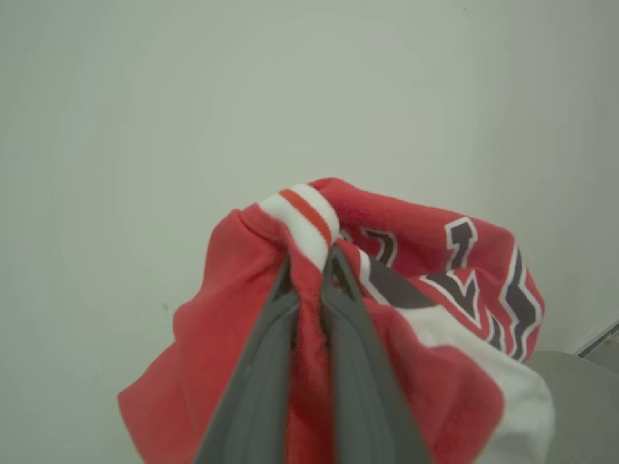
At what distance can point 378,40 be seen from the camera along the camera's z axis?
0.425 metres

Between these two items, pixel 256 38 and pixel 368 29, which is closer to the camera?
pixel 256 38

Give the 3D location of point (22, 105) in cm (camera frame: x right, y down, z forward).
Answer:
(-26.5, -11.8, 27.8)

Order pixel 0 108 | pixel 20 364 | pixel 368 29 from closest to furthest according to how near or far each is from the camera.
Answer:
pixel 0 108, pixel 20 364, pixel 368 29

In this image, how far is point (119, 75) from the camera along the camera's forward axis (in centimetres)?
30.5

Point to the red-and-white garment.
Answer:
[429, 245]

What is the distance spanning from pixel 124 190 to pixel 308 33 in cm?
28.3

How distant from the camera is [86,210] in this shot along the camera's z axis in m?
0.311

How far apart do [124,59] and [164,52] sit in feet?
0.128

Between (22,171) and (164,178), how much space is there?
126mm

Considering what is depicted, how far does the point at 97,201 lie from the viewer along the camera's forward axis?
31.3 cm

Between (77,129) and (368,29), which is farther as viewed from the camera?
(368,29)

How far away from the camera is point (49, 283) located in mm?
307

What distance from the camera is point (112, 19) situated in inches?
11.65

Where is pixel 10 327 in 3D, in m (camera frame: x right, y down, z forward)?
(-0.304, 0.097, 0.296)

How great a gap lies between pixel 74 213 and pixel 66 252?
0.042 m

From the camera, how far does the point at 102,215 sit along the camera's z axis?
31.7 centimetres

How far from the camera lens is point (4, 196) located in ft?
0.917
